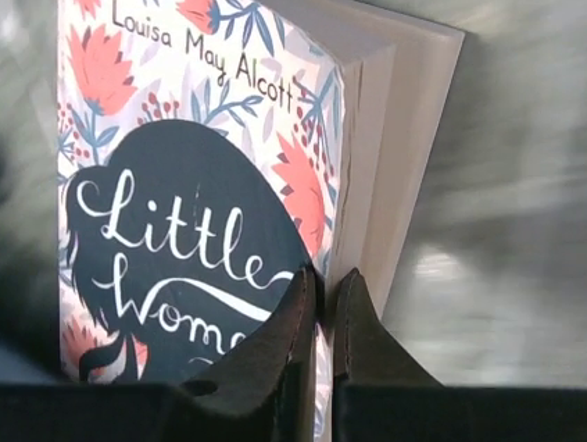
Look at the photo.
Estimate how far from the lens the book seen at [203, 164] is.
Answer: Roughly 16.9 centimetres.
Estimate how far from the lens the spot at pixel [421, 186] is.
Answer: Roughly 16.2 centimetres.
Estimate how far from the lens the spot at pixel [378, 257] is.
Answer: Roughly 16.1 centimetres.
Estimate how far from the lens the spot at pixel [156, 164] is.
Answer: Roughly 18.3 centimetres.
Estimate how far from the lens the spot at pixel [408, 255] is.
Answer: Roughly 17.1 centimetres.
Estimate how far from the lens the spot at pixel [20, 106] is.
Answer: Roughly 24.4 centimetres.
